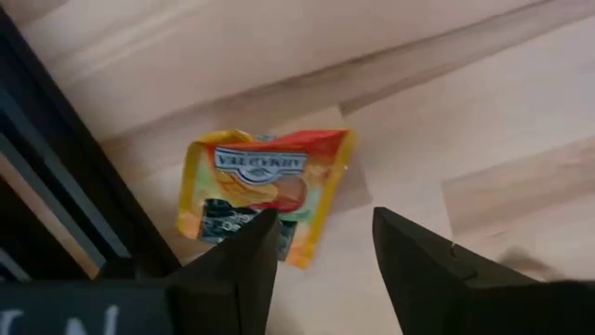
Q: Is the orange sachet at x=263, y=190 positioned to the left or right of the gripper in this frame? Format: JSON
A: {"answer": "left"}
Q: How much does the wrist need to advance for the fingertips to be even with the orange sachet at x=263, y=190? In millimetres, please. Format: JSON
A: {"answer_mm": 17}
